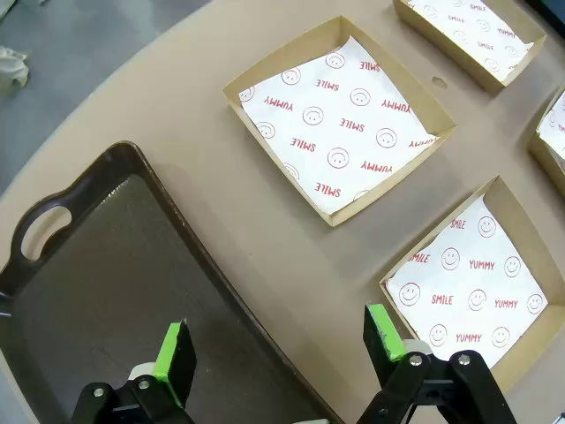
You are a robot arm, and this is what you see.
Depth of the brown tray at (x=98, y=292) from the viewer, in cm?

Close to 25.3 cm.

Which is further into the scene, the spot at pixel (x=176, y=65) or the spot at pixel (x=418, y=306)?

Farther: the spot at pixel (x=176, y=65)

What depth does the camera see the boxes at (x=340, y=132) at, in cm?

It's roughly 25.4 cm from the lens.

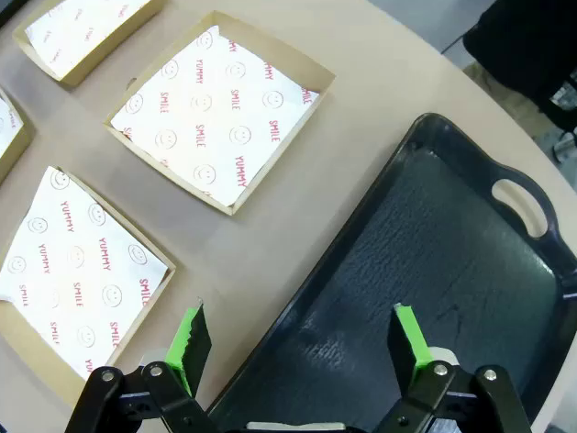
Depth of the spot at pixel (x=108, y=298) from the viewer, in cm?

Close to 23.0 cm.

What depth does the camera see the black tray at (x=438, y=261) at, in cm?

It's roughly 26.2 cm from the lens.

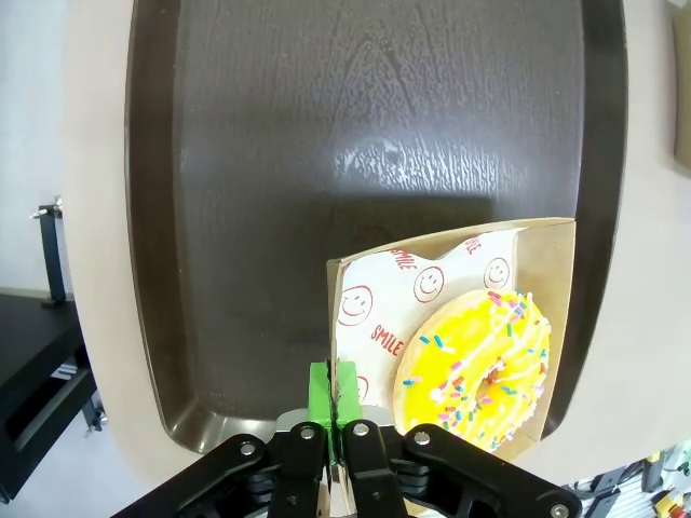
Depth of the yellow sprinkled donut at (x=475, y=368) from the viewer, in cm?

Close to 16.1 cm.

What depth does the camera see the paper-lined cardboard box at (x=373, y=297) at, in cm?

It's roughly 14.9 cm from the lens.

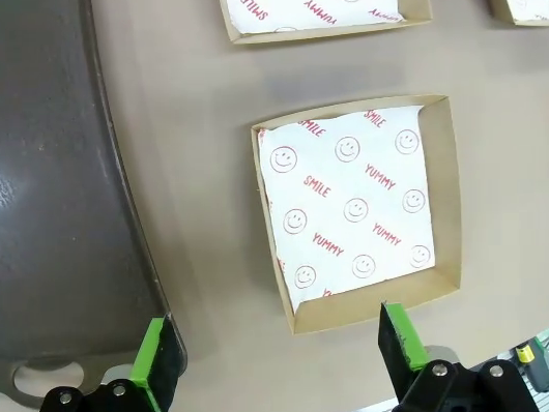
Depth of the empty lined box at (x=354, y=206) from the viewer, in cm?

Close to 26.0 cm.

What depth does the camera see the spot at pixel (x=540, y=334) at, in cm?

It's roughly 47.0 cm from the lens.

